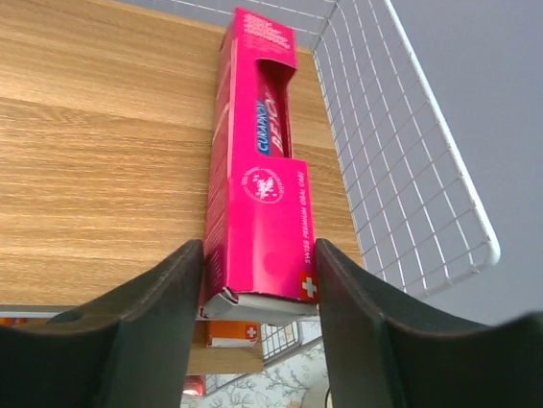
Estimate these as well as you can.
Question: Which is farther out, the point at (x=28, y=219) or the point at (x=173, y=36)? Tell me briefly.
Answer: The point at (x=173, y=36), by depth.

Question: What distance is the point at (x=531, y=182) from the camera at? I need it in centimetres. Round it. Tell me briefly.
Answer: About 38 cm.

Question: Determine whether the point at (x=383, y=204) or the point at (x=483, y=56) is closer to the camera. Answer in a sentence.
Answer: That's the point at (x=383, y=204).

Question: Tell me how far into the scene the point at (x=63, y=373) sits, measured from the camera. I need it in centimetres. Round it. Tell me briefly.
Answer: Maybe 5 cm.

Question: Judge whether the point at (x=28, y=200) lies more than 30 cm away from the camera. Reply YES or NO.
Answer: NO.

